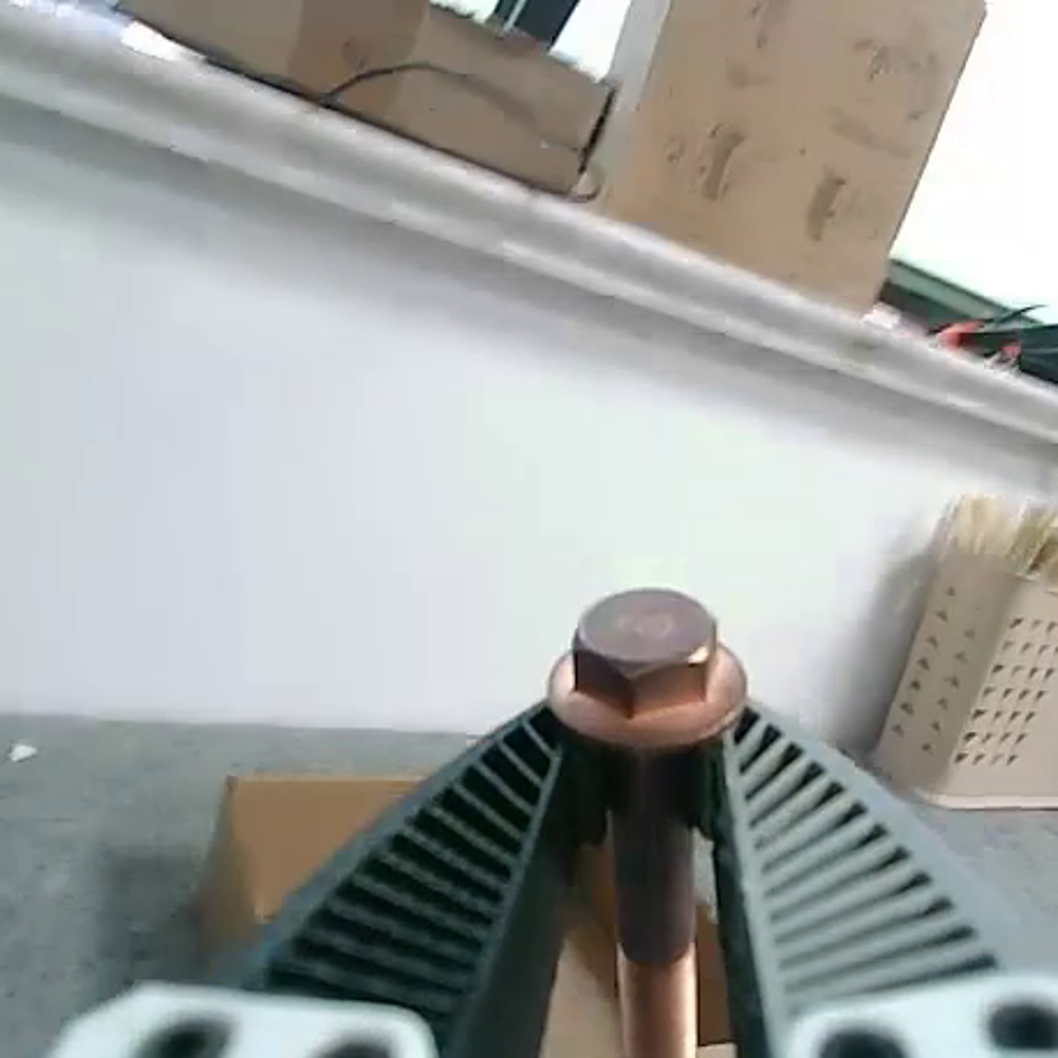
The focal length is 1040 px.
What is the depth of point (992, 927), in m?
0.085
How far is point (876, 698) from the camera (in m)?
0.712
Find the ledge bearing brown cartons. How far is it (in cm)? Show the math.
Position in the image: (791, 128)
Endpoints: (620, 42), (924, 158)
Size in the image = sqrt((924 - 620)^2 + (158 - 42)^2) = 325 px
Actual size ≈ 15.3 cm
Distance from the camera = focal length * actual size / size in the image = 1040 * 15.3 / 325 = 49.0 cm
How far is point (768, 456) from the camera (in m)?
0.594
